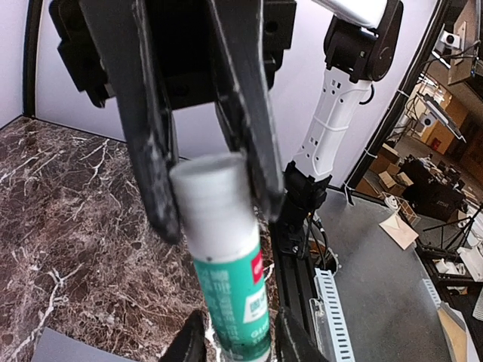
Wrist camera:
Query: Give the lateral move that would center the gripper on the white cap at (x=207, y=181). Answer in mm.
Result: 8 millimetres to the left.
Query: Which vertical adjustment, up or down in the camera picture, aims the jaws straight at the white cap at (x=207, y=181)?
Result: Up.
